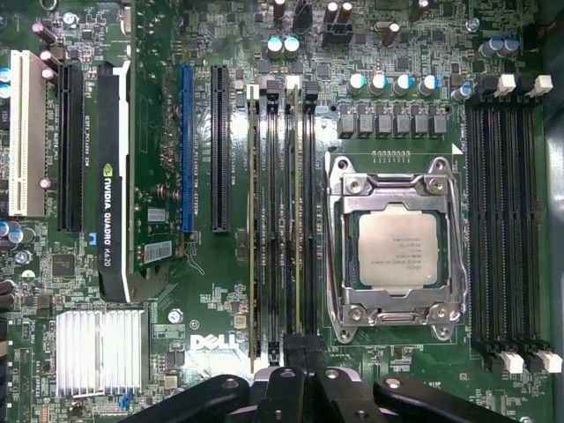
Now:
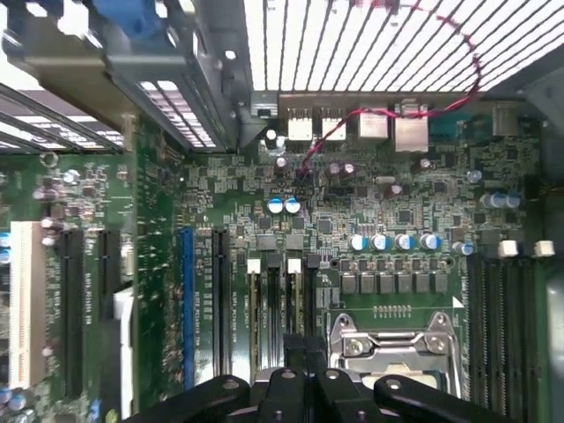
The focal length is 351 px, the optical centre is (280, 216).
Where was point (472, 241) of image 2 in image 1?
[471, 89]
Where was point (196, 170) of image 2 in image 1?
[196, 16]
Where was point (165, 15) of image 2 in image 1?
out of view
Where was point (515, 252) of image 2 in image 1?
[513, 85]
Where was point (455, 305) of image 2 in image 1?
[454, 152]
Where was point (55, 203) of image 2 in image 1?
[54, 45]
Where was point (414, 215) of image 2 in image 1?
[412, 63]
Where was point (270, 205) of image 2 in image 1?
[270, 43]
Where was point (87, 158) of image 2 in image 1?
[87, 3]
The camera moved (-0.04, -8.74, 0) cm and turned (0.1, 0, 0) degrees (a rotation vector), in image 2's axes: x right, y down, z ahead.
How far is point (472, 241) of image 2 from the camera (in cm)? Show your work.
Same point in image 1: (471, 89)
Lens distortion: small
Without the rotation = (471, 89) rotated by (-0.1, 0, 0) degrees = (471, 90)
Disparity in y = 90 - 241 = -151 px
Pixels from centre = 90 - 216 = -126 px
Depth = (focal length · move down - pixels from centre · move ahead) / disparity = (351 · (-8.74) - (-126) · 0) / (-151) = (-3067.74 - 0) / (-151) = -3067.74 / (-151) = 20.3 cm
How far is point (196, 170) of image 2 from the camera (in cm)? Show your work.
Same point in image 1: (196, 16)
Lens distortion: small
Without the rotation = (196, 16) rotated by (-0.1, 0, 0) degrees = (196, 17)
Disparity in y = 17 - 170 = -153 px
Pixels from centre = 17 - 216 = -199 px
Depth = (focal length · move down - pixels from centre · move ahead) / disparity = (351 · (-8.74) - (-199) · 0) / (-153) = (-3067.74 - 0) / (-153) = -3067.74 / (-153) = 20.1 cm
